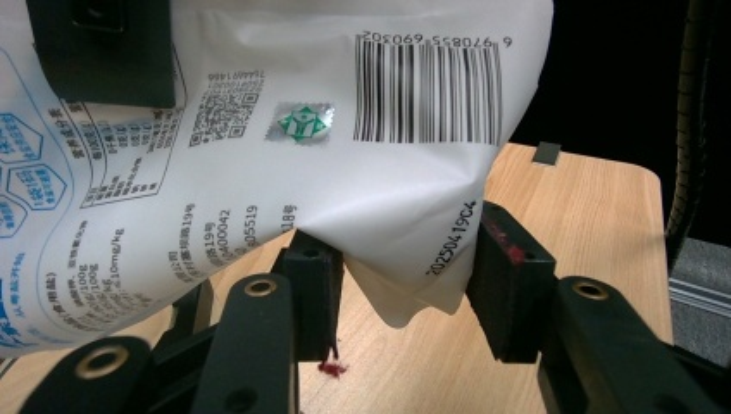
Pick the farther one: the spot at pixel (638, 214) or the spot at pixel (380, 259).
[A] the spot at pixel (380, 259) [B] the spot at pixel (638, 214)
Answer:
[B] the spot at pixel (638, 214)
How far does the spot at pixel (376, 181) lie from the point of view of this shot?
[A] 13.6 centimetres [B] 25.6 centimetres [C] 3.8 centimetres [D] 7.2 centimetres
Answer:
[D] 7.2 centimetres
If I'm looking through this camera, how far away is the pouch at (345, 130)?
[A] 7.3 centimetres [B] 3.4 centimetres
Answer:
[A] 7.3 centimetres
Please identify which of the spot at pixel (373, 395) and the spot at pixel (90, 232) is nearest the camera.
[A] the spot at pixel (373, 395) [B] the spot at pixel (90, 232)
Answer:
[B] the spot at pixel (90, 232)
